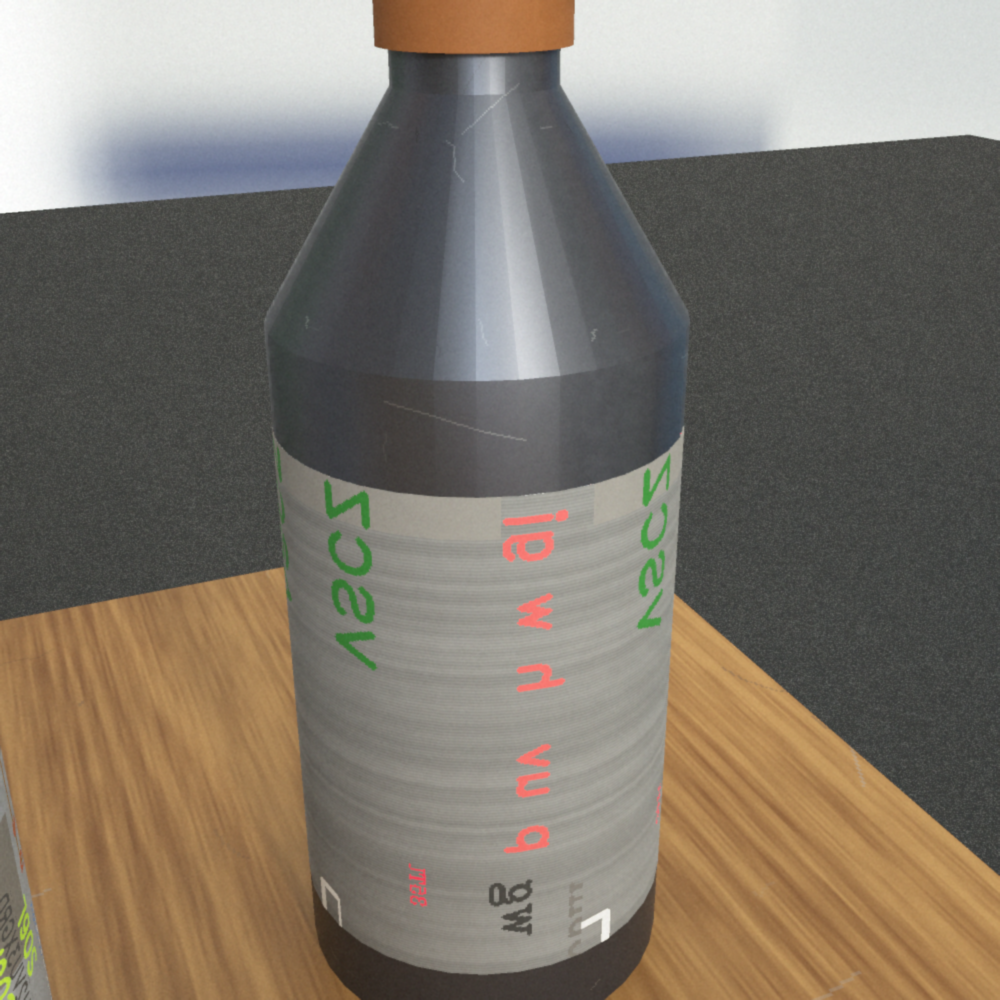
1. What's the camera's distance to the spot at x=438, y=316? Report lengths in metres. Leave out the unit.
0.18
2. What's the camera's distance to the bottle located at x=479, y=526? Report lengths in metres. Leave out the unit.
0.18
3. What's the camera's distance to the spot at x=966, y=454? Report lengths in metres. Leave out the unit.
2.23
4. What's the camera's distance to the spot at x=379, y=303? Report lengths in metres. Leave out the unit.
0.18
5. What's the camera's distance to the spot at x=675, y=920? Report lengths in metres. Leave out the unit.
0.25
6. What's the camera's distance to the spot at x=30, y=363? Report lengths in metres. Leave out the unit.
2.72
